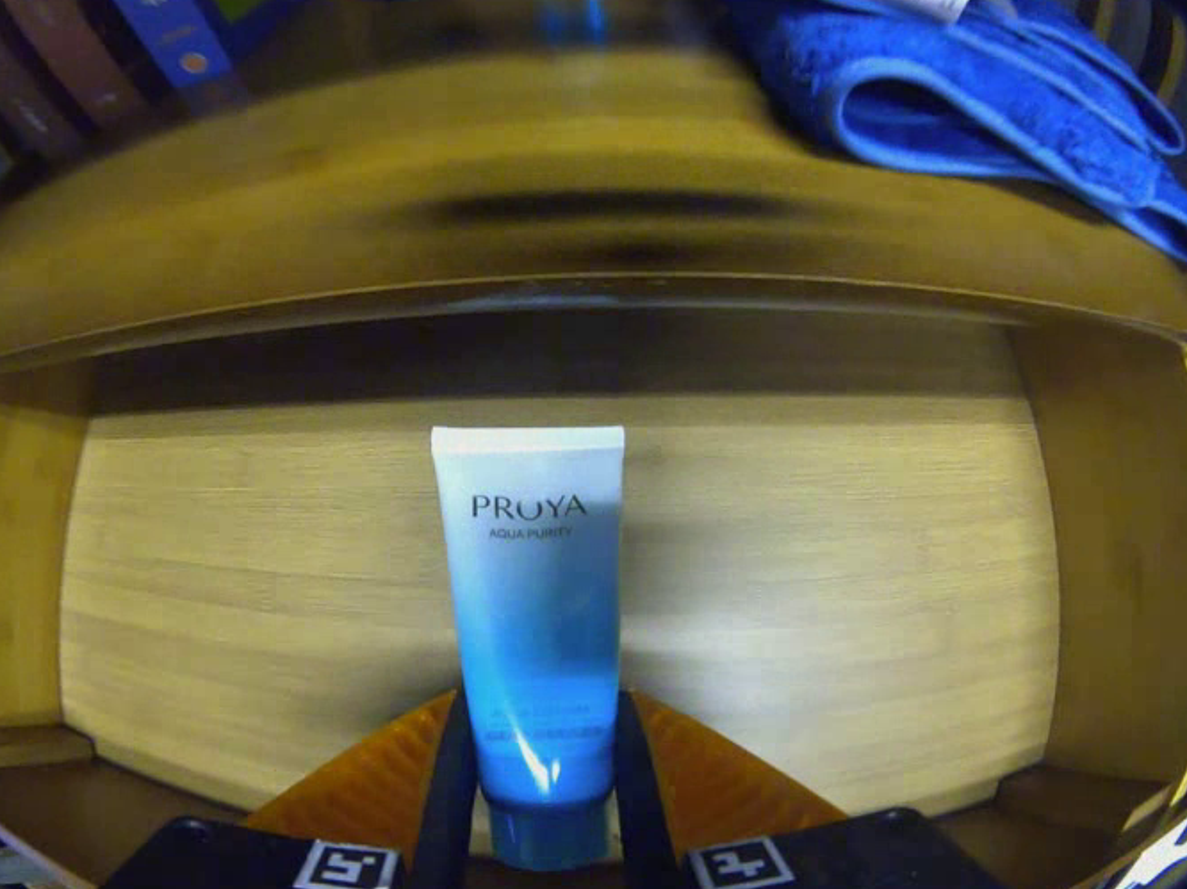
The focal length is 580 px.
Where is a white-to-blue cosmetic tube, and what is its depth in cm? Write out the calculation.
Pixel: (533, 604)
Edge pixels: (458, 648), (619, 648)
Size in the image = 619 - 458 = 161 px
Physical size: about 3.3 cm
Distance from the camera = focal length * physical size / size in the image = 580 * 3.3 / 161 = 11.9 cm
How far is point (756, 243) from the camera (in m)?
0.131
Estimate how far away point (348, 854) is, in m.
0.063
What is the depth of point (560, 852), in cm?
11.3
